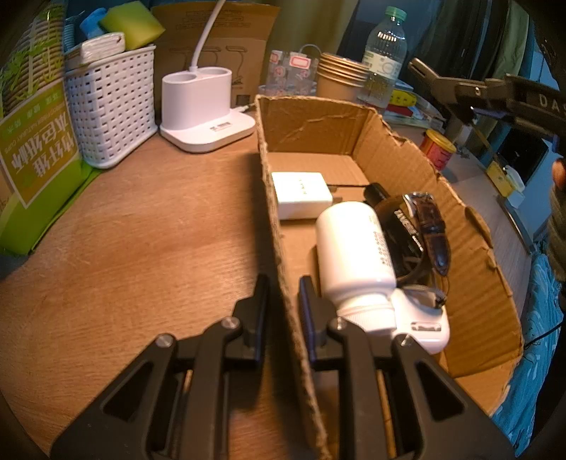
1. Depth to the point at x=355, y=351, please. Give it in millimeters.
About 63 mm
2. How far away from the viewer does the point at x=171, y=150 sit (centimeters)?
About 20.0 cm
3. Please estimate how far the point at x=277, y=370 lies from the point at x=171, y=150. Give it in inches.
About 8.8 in
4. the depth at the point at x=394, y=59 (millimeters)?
About 211 mm
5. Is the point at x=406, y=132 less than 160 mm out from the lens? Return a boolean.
False
